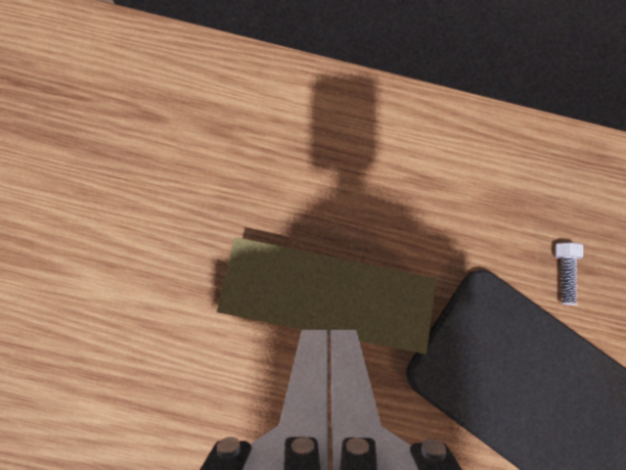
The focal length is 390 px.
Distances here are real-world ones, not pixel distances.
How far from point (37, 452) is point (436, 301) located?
0.22 m

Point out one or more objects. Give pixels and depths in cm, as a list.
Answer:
- phone (522, 381): 20.5 cm
- bolt (568, 269): 21.7 cm
- block (328, 295): 19.2 cm

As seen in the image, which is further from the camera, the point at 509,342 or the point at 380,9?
the point at 380,9

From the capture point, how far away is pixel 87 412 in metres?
0.20

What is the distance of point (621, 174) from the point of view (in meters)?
0.24

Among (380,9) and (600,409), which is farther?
(380,9)

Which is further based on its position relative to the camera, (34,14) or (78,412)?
(34,14)

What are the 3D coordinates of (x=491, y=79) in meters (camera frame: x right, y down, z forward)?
(0.333, -0.289, 0.726)

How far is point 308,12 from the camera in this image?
0.67 m

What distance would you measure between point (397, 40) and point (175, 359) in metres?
0.67

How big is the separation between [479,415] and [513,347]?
40 millimetres

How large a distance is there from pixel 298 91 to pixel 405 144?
0.237 ft

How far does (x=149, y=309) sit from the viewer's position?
0.21m

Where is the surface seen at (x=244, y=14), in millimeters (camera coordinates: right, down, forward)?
(-126, -402, 710)

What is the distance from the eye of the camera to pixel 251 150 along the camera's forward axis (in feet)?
0.75

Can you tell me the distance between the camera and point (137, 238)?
21.5 centimetres

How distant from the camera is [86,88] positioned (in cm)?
22.9

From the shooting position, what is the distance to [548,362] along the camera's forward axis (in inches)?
8.16
